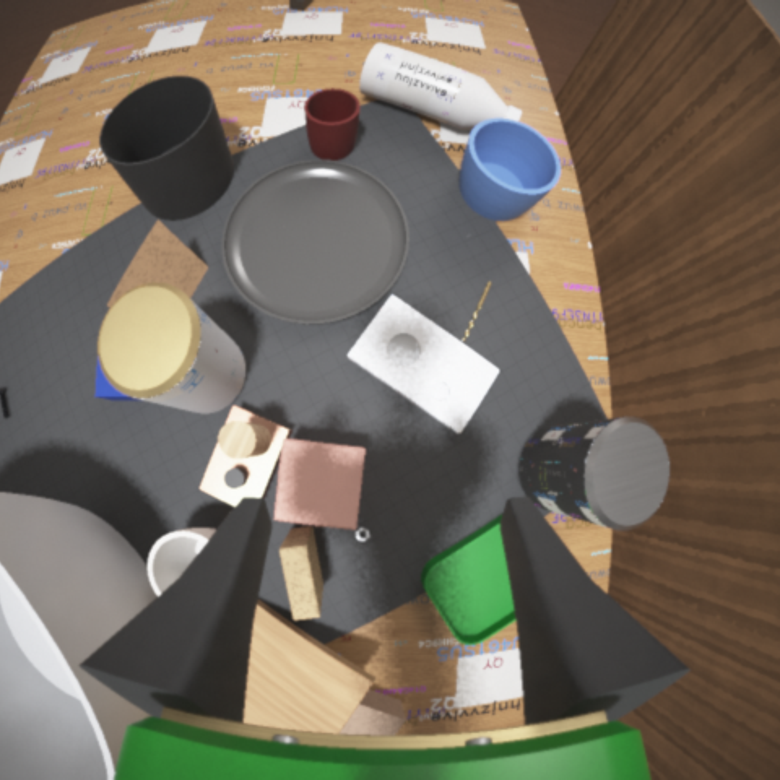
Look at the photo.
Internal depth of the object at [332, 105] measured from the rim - 2 inches
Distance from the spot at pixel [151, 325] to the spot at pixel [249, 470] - 5 inches
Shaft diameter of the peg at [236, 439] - 1 inch
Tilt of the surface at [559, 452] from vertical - 0 degrees
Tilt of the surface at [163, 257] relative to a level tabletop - 72 degrees
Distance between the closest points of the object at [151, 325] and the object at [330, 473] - 2 inches
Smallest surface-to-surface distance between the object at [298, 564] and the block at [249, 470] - 1 inch
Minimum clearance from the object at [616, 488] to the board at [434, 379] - 2 inches
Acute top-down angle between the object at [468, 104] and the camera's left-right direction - 22 degrees
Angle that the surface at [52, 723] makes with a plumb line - 10 degrees
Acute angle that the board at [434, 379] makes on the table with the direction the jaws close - 34 degrees
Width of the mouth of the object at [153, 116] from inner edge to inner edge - 4 inches
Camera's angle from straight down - 10 degrees
